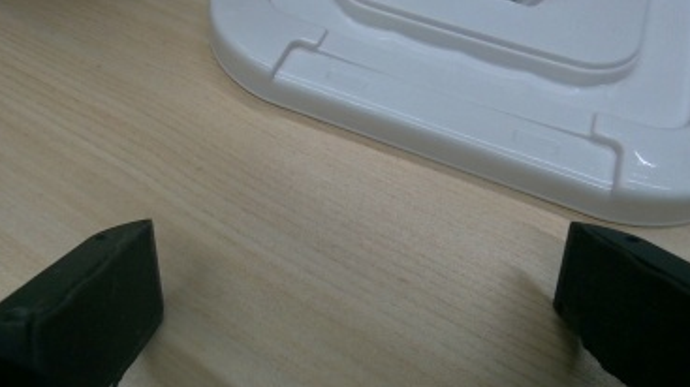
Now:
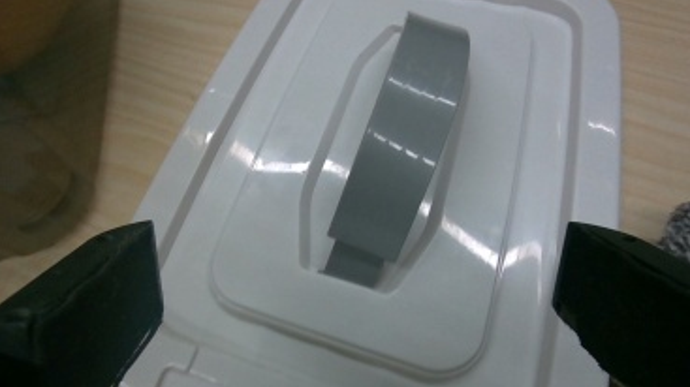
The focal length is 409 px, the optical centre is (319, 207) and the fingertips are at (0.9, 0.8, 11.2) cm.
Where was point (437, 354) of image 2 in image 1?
[593, 50]
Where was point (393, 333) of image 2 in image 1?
[542, 33]
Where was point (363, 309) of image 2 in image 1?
[506, 14]
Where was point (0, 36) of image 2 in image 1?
out of view
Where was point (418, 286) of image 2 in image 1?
[564, 2]
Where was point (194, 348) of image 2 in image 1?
[323, 30]
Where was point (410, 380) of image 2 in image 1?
[559, 83]
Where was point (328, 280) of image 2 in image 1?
out of view
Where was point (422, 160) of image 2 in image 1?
out of view
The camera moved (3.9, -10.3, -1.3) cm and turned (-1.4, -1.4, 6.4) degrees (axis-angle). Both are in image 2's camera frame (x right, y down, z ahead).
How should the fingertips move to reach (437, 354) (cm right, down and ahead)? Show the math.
Match in image 1: (593, 50)
Lens distortion: small
Corrected for the turn = (593, 50) rotated by (1.4, 1.4, -6.4) degrees = (590, 5)
Parallax in y = 5 − 354 = -349 px
Pixels from centre = 5 − 207 = -202 px
Depth = (focal length × move down − pixels from centre × move ahead) / parallax = (409 × (-10.3) − (-202) × (-1.3)) / (-349) = (-4212.7 − 262.6) / (-349) = -4475.3 / (-349) = 12.8 cm
Right of the camera = (x − centre x) × depth / focal length = (437 − 319) × 12.8 / 409 = 3.7 cm
Down from the camera = (y − centre y) × depth / focal length = (354 − 207) × 12.8 / 409 = 4.6 cm
From the fingertips = (right, down, depth) − fingertips = (3.7, 4.6, 12.8) − (0.9, 0.8, 11.2) = (2.8, 3.8, 1.6) cm
Between the fingers? no
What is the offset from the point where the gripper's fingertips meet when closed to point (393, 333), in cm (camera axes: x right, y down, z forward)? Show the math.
Match in image 1: (542, 33)
Lens distortion: small
Corrected for the turn = (542, 33) rotated by (1.4, 1.4, -6.4) degrees = (536, -6)
Parallax in y = -6 − 333 = -339 px
Pixels from centre = -6 − 207 = -213 px
Depth = (focal length × move down − pixels from centre × move ahead) / parallax = (409 × (-10.3) − (-213) × (-1.3)) / (-339) = (-4212.7 − 276.9) / (-339) = -4489.6 / (-339) = 13.2 cm
Right of the camera = (x − centre x) × depth / focal length = (393 − 319) × 13.2 / 409 = 2.4 cm
Down from the camera = (y − centre y) × depth / focal length = (333 − 207) × 13.2 / 409 = 4.1 cm
From the fingertips = (right, down, depth) − fingertips = (2.4, 4.1, 13.2) − (0.9, 0.8, 11.2) = (1.5, 3.3, 2.0) cm
Between the fingers? no
